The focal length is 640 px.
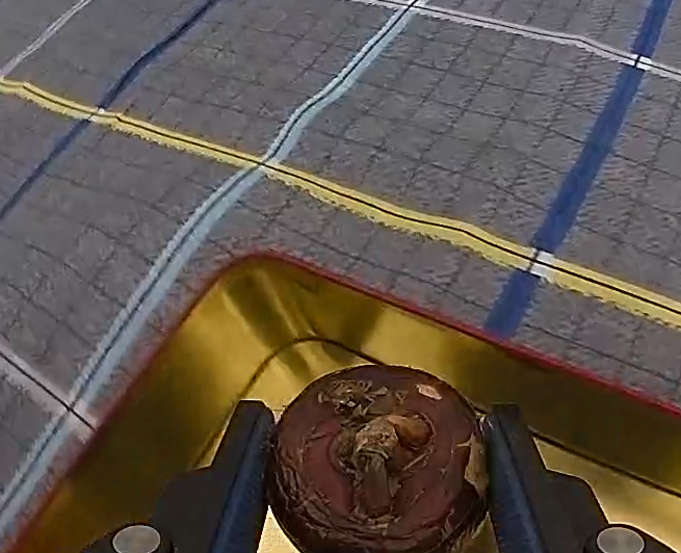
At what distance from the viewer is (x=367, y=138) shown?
0.749 ft

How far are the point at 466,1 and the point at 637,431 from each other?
0.213 metres

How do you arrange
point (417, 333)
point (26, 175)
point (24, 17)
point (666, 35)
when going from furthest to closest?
point (24, 17) > point (26, 175) > point (666, 35) > point (417, 333)

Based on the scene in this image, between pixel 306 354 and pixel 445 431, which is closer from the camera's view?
pixel 445 431

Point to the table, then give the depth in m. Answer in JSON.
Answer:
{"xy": [581, 90], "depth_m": 0.222}

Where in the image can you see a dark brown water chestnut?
(378, 475)

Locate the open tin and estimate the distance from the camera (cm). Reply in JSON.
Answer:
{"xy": [581, 382], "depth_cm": 11.7}

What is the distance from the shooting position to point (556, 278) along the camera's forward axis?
18.3cm

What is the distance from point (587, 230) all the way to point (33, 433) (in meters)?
0.191

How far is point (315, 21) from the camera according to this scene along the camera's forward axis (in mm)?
278

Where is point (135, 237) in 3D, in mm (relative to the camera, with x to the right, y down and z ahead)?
(-74, -14, 224)

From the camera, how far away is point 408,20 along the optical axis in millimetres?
265

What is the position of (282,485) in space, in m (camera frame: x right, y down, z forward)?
(-0.010, 0.035, 0.104)

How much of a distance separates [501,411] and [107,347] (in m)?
0.140

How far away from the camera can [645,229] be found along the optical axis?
0.185m

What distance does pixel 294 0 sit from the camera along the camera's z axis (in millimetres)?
291

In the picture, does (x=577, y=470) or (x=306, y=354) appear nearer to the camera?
(x=577, y=470)

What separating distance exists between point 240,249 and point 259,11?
145 mm

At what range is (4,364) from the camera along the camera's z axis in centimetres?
20.5

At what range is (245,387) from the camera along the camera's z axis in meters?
0.171
